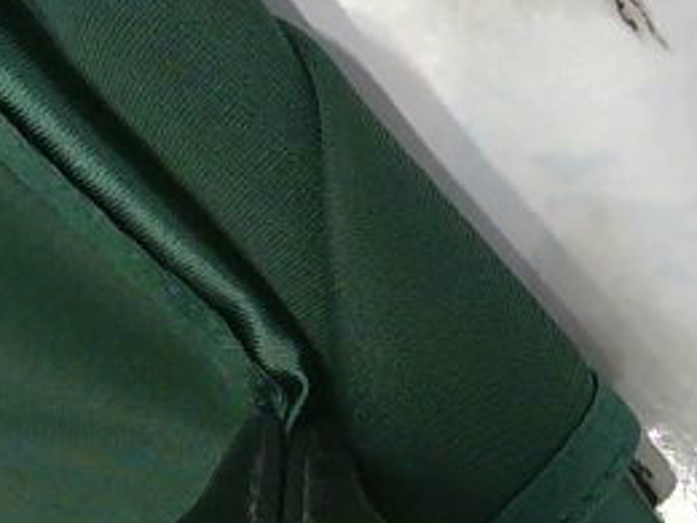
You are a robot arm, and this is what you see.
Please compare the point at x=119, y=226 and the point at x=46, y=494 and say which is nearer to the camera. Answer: The point at x=119, y=226
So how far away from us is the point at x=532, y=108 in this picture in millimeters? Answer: 125 mm
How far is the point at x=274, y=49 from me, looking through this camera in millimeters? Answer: 128 mm
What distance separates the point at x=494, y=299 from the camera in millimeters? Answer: 130 mm
